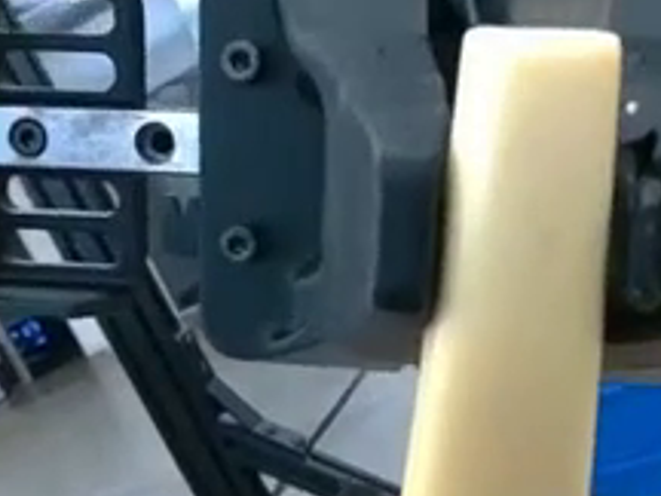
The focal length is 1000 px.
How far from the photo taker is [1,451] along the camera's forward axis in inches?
204.07

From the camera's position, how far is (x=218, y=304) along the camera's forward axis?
0.462 feet

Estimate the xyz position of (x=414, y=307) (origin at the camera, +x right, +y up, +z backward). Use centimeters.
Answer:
(0.8, -0.5, -8.9)

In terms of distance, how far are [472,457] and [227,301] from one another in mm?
63

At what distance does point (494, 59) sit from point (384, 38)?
0.037 metres

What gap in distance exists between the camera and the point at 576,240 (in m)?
0.088

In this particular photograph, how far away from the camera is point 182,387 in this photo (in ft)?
1.974

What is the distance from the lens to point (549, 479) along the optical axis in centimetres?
8.4

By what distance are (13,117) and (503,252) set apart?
3.87 inches

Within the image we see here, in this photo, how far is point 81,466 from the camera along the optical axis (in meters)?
5.065

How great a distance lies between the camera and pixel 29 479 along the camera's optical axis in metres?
5.059

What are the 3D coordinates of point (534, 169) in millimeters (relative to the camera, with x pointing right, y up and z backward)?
(18, 7, -88)

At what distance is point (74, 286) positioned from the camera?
0.169m

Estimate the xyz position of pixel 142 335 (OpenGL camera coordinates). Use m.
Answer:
(-0.113, -0.053, -0.597)

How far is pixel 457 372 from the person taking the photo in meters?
0.086
